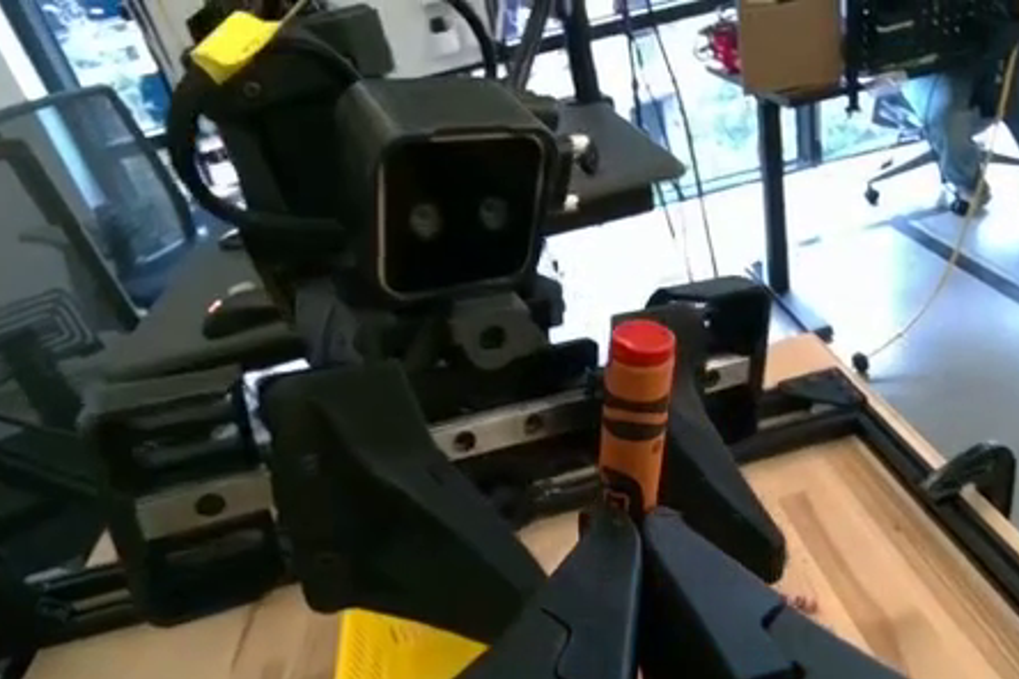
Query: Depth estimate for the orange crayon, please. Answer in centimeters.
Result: 9.2 centimeters.
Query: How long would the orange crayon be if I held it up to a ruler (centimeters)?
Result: 2.6 centimeters.
